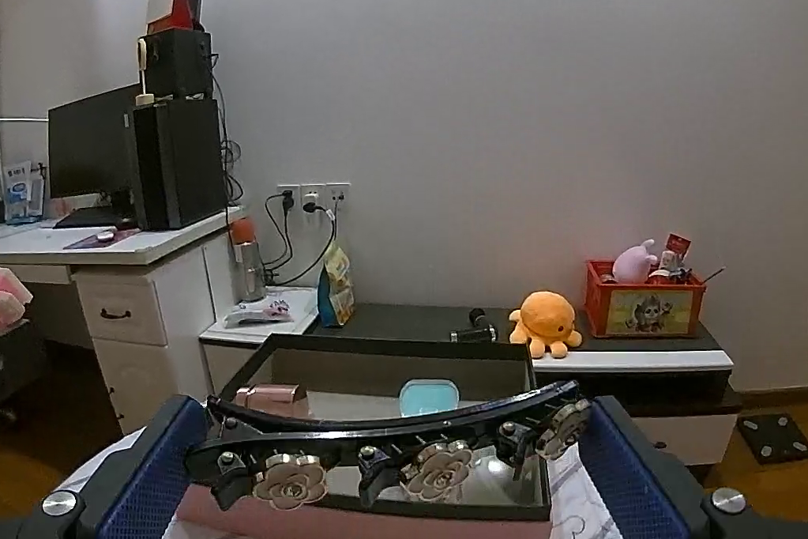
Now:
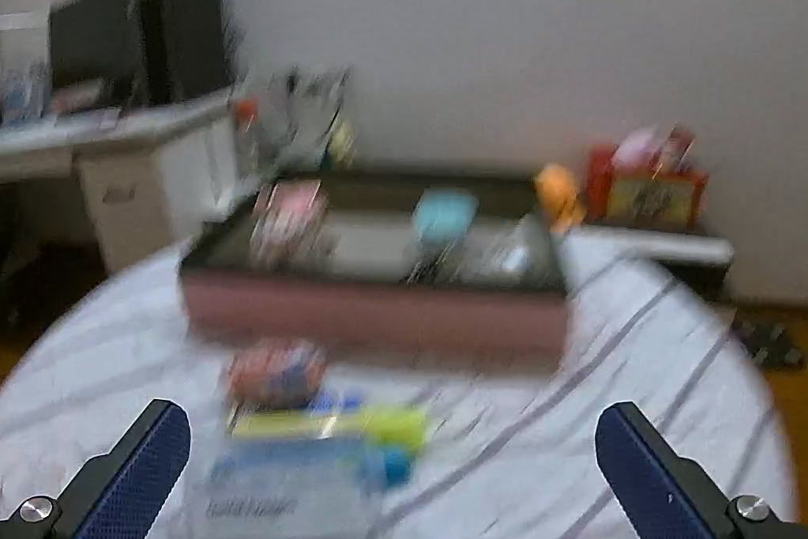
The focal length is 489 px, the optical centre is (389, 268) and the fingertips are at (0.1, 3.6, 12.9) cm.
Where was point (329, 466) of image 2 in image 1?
out of view
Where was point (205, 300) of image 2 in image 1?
[190, 499]
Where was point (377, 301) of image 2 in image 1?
[356, 520]
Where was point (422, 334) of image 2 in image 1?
out of view
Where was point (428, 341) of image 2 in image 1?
out of view
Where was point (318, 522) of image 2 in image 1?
out of view
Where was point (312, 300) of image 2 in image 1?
[292, 515]
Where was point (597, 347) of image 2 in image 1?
out of view
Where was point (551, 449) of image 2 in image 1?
out of view
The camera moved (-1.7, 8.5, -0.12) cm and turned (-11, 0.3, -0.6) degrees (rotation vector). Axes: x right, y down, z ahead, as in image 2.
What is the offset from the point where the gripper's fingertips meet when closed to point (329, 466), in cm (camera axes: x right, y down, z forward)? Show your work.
In image 1: out of view, so can't triangulate
Depth by eye ≈ 19.4 cm
Right of the camera ≈ -2.5 cm
Down from the camera ≈ 8.4 cm
From the fingertips = (right, down, depth) − fingertips = (-2.5, 8.4, 19.4) − (0.1, 3.6, 12.9) = (-2.6, 4.8, 6.5) cm
Would the fingertips close on that exact spot? no
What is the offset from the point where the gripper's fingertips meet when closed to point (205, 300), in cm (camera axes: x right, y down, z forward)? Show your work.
In image 1: (190, 499)
Lens distortion: too large to triangulate
Depth by eye ≈ 33.9 cm
Right of the camera ≈ -13.4 cm
Down from the camera ≈ 2.4 cm
From the fingertips = (right, down, depth) − fingertips = (-13.4, 2.4, 33.9) − (0.1, 3.6, 12.9) = (-13.5, -1.2, 21.0) cm
Would the fingertips close on that exact spot? no
